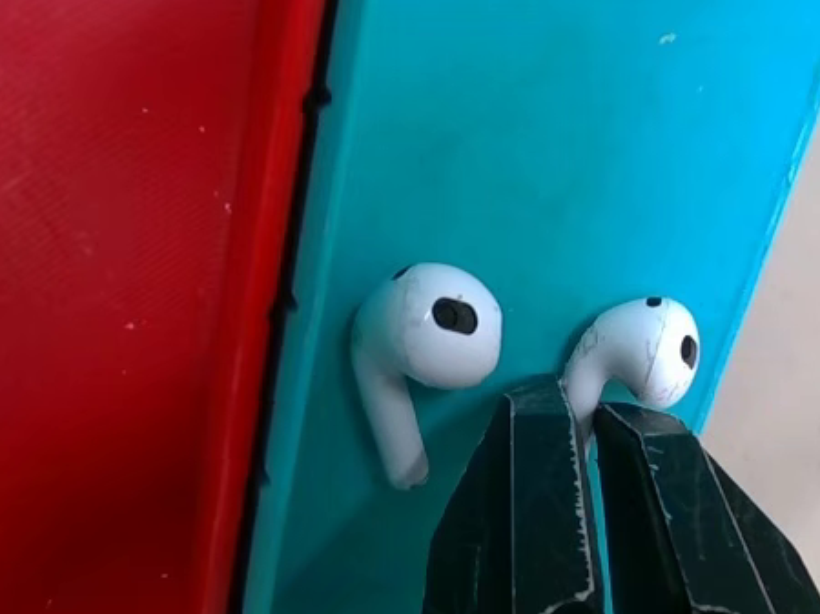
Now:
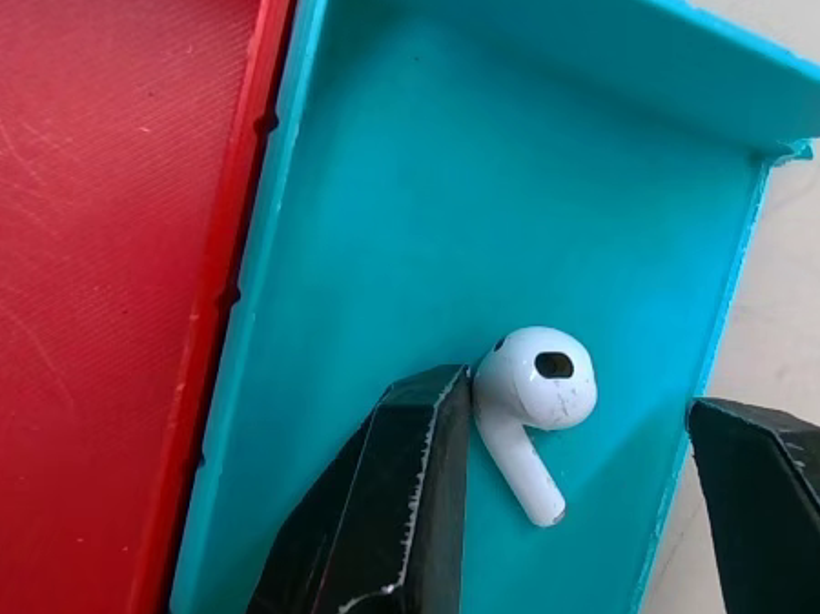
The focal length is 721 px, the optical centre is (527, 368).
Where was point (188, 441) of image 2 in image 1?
moved
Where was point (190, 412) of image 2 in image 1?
moved
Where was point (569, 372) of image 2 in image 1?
moved
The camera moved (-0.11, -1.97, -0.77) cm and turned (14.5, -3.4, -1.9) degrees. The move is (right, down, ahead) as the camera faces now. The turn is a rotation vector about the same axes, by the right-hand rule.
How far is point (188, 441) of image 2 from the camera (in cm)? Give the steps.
In image 1: it moved, so can't triangulate
Depth by eye ≈ 7.6 cm
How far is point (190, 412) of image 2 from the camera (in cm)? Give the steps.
In image 1: it moved, so can't triangulate
Depth by eye ≈ 7.5 cm
